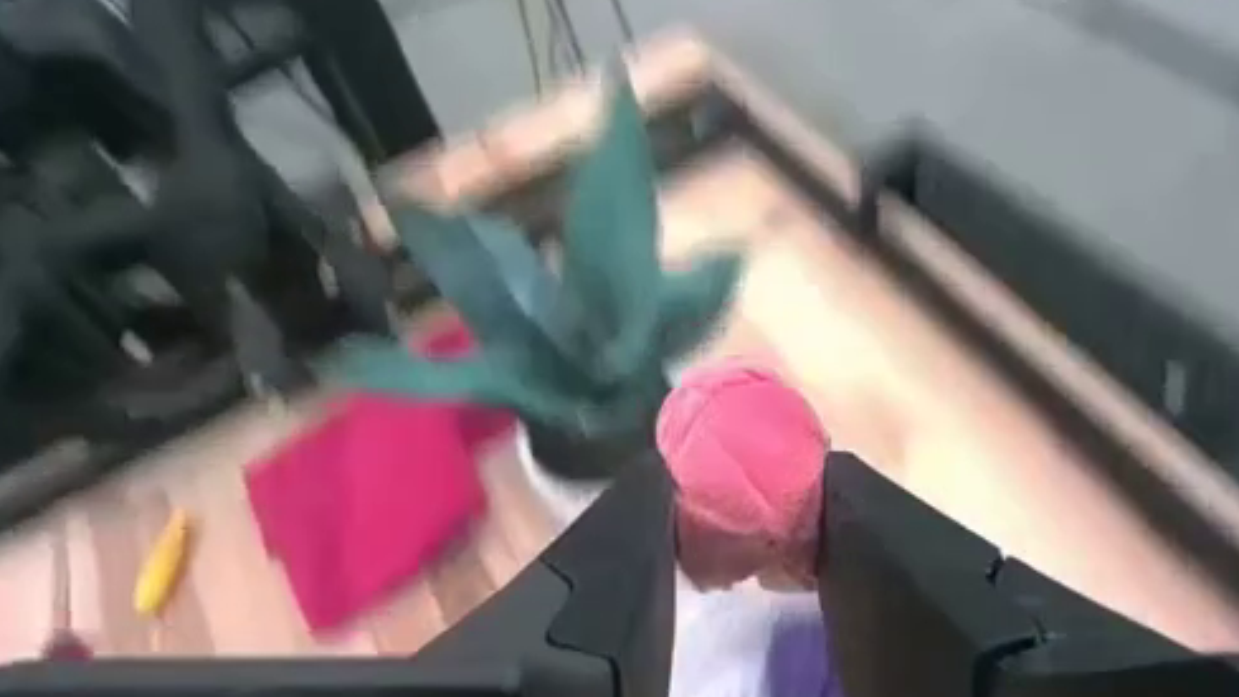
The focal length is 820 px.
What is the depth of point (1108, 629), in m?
0.061
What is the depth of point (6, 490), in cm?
59.3
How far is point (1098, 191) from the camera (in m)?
1.753
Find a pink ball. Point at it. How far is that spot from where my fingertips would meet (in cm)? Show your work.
Where the fingertips would meet: pixel (743, 481), depth ≈ 10.9 cm
Pink ball: pixel (743, 442), depth ≈ 10.2 cm
Forward = object depth - fingertip depth = 10.2 - 10.9 = -0.7 cm
Right of the fingertips ≈ -0.1 cm
Down from the fingertips ≈ -0.6 cm
Straight-line distance = sqrt(forward^2 + right^2 + down^2) = sqrt((-0.7)^2 + (-0.1)^2 + (-0.6)^2) = 0.9 cm
